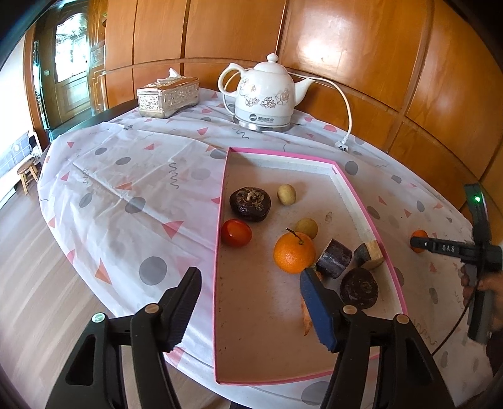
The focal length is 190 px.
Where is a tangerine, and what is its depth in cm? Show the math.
Location: (294, 253)
Opposite edges: (281, 268), (308, 236)
Span in pixels = sqrt((308 - 281)^2 + (268 - 236)^2) = 42 px
True span: about 4.0 cm
Depth = focal length * true span / span in pixels = 190 * 4.0 / 42 = 18.1 cm
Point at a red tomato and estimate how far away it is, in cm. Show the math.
Location: (234, 232)
Opposite edges: (220, 233), (251, 233)
Span in pixels = 251 - 220 = 31 px
True span: about 3.1 cm
Depth = focal length * true span / span in pixels = 190 * 3.1 / 31 = 19.0 cm
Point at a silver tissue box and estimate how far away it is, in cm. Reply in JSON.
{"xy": [161, 98], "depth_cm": 39.5}
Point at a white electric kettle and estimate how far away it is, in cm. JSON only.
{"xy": [266, 95], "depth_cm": 36.0}
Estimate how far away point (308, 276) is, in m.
0.101
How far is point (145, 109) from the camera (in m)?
0.433
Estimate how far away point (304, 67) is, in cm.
39.9
